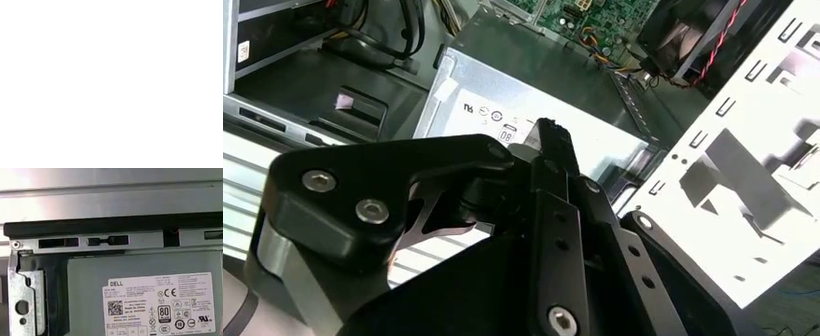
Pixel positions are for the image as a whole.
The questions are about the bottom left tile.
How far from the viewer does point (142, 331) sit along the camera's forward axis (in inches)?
8.63

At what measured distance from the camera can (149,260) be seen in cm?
22.2

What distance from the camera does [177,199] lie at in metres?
0.38

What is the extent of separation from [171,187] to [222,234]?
0.19 m

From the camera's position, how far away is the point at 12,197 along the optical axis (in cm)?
40.4

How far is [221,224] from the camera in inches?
8.25

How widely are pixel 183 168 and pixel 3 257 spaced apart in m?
0.24

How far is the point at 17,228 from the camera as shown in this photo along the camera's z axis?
219mm

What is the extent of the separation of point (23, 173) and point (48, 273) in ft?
0.74

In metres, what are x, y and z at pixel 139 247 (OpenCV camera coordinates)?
(0.020, -0.003, 0.215)

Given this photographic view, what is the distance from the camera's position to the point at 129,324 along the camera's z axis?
221 millimetres

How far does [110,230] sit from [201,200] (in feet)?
0.67

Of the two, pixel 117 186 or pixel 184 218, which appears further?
pixel 117 186

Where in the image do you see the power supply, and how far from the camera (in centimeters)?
(150,309), 22.0 centimeters

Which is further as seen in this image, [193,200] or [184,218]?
[193,200]

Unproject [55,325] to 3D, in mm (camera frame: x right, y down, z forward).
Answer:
(-37, 49, 216)

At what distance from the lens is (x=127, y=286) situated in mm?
223
